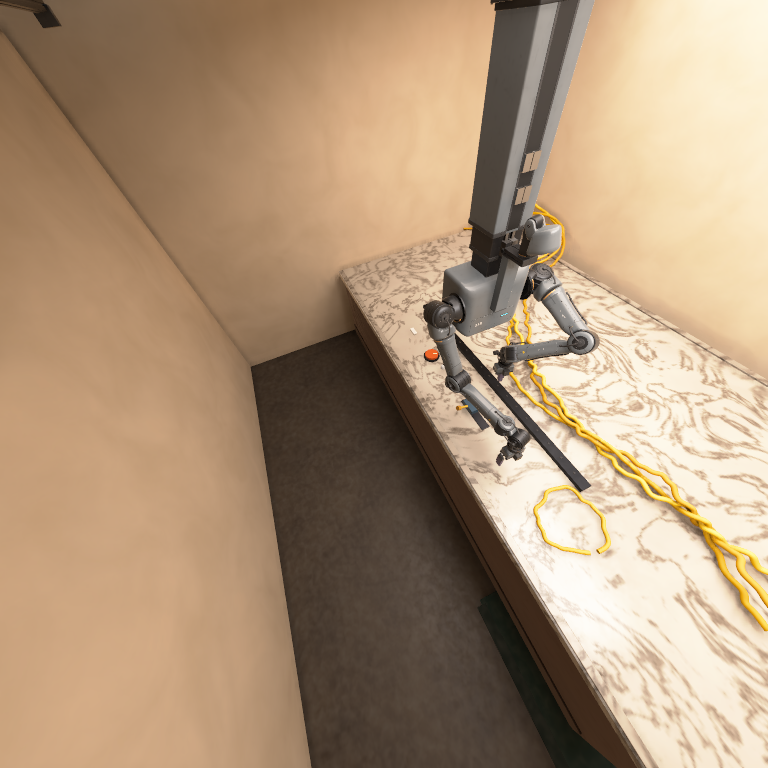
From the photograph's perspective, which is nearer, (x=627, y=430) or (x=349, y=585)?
(x=627, y=430)

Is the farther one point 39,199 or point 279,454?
point 279,454

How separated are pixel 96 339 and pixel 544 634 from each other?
2.31 meters

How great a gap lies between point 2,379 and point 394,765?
2286mm

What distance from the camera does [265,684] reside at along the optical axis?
1317mm

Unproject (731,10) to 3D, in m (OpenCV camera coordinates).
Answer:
(1.616, -1.737, 1.299)

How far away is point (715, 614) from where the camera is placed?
1033mm

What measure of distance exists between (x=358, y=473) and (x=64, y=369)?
70.81 inches

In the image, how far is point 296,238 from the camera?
2.42m

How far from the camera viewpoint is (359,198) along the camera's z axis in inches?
93.80

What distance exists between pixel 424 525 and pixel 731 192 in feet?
8.65

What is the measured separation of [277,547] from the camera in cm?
202.6

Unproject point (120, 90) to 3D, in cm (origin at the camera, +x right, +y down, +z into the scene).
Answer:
(-144.9, -161.4, 153.7)

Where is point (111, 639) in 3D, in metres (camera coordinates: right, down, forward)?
(-0.749, 0.702, 0.768)

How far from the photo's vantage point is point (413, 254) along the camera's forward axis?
279.0 cm

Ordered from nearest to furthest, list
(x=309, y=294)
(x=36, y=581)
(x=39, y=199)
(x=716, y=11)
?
(x=36, y=581), (x=39, y=199), (x=716, y=11), (x=309, y=294)

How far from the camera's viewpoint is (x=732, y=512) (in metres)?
1.22

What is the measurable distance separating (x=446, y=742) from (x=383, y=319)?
2.50 m

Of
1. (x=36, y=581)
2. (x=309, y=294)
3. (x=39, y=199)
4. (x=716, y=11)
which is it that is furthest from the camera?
(x=309, y=294)

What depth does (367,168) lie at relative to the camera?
2.25m

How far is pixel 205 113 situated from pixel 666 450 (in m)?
3.22

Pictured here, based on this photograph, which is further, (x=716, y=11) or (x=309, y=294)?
(x=309, y=294)

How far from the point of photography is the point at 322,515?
2.14 metres
